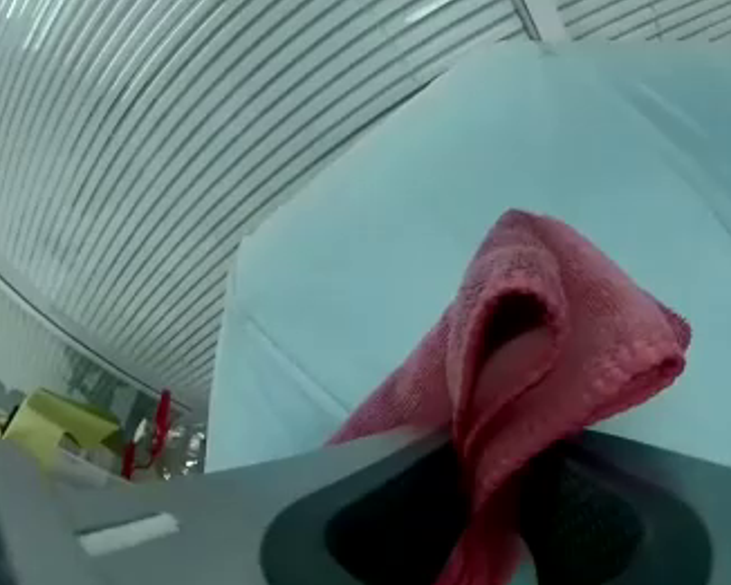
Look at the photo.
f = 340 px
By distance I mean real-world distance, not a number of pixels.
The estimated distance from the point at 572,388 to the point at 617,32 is 0.489 metres.
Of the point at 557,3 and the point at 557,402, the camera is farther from the point at 557,3.
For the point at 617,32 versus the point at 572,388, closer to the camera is the point at 572,388.
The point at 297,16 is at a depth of 0.343 metres.
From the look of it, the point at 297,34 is 0.358 metres from the camera.
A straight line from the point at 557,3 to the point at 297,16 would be 0.315 metres long.
